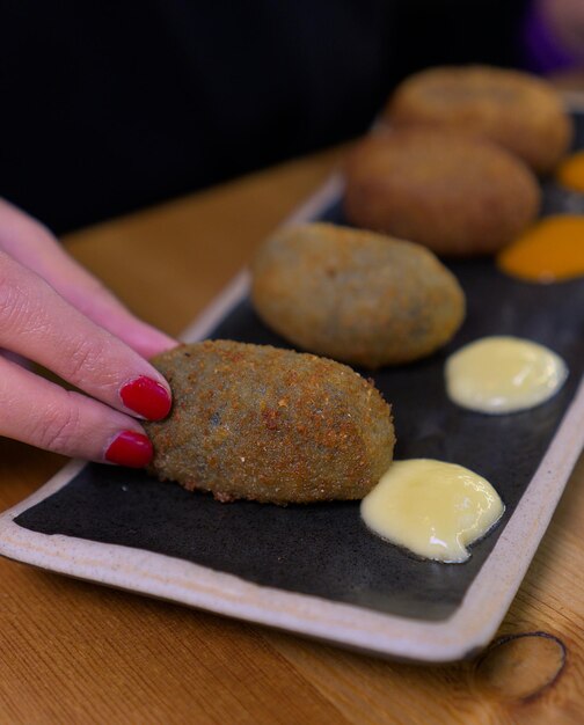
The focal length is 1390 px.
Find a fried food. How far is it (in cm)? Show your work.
Location: (269, 424)
Edges: (146, 422), (392, 445)
Span in the image = √((392 − 146)² + (445 − 422)²) = 247 px
Physical span ≈ 6.3 cm
Distance = focal length × physical span ÷ span in the image = 1390 × 6.3 ÷ 247 = 35.5 cm
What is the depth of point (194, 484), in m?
0.36
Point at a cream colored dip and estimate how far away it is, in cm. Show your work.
Location: (432, 509)
Edges: (362, 502), (501, 514)
Span in the image = √((501 − 362)² + (514 − 502)²) = 140 px
Physical span ≈ 3.4 cm
Distance = focal length × physical span ÷ span in the image = 1390 × 3.4 ÷ 140 = 33.8 cm
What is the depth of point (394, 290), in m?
0.42
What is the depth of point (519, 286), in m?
0.47
